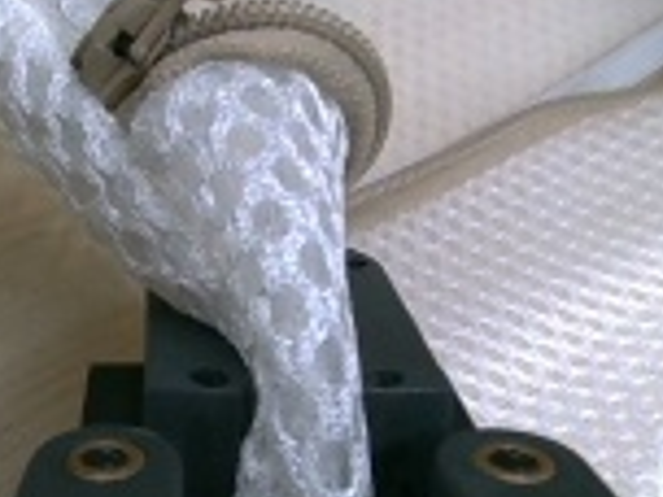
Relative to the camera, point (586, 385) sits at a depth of 13.8 cm.
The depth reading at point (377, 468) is 8.6 cm.
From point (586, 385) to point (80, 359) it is 7.1 cm.
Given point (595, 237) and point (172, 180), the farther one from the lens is point (595, 237).
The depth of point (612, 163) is 16.7 cm.
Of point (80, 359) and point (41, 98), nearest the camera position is point (41, 98).
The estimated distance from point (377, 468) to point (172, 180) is 3.4 cm.
